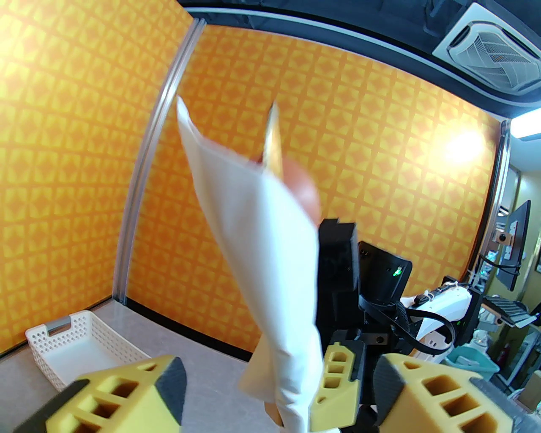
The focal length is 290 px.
Looking at this photo, is the spot at (484, 137) or the spot at (438, 49) farther from where the picture was taken? Format: JSON
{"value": "spot at (438, 49)"}
Looking at this photo, is the spot at (86, 137) or the spot at (239, 20) farther from where the picture was taken? Format: JSON
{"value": "spot at (239, 20)"}
Looking at this photo, is the spot at (331, 147) or the spot at (367, 357) farther from where the picture was taken? Format: JSON
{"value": "spot at (331, 147)"}
Camera-to-spot at (464, 233) range? Measure in centimeters. Roughly is fine. Format: JSON
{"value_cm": 66}
How far is the spot at (86, 137) to the spot at (331, 147)? Measure in centimeters. Roughly is fine. Format: JSON
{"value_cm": 61}
What's the 3D distance the spot at (239, 20) to the spot at (438, 49)? Measure in centimeters. Roughly is fine. Format: JSON
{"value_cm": 183}
